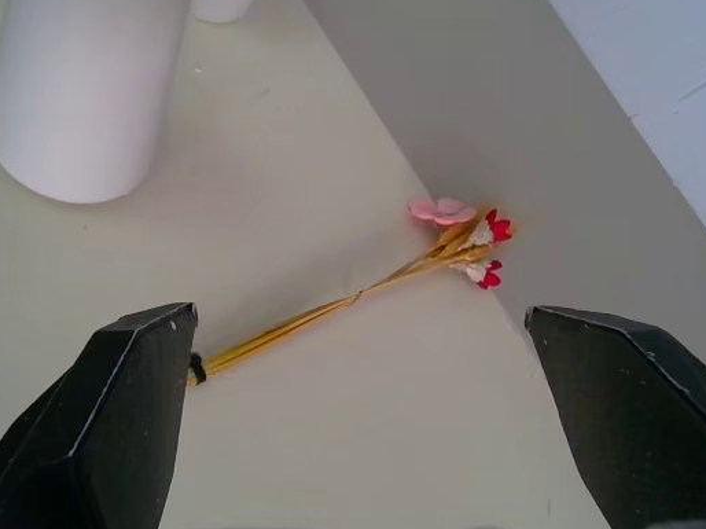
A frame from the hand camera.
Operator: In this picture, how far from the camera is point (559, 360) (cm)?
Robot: It's roughly 9.6 cm from the lens.
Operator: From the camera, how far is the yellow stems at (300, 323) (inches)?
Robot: 12.2 in or so.
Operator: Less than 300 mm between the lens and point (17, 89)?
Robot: Yep.
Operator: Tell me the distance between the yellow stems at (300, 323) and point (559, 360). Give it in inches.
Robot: That's roughly 8.9 in.
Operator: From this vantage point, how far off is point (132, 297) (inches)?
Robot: 10.5 in.
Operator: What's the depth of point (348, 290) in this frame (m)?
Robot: I'd say 0.347 m.
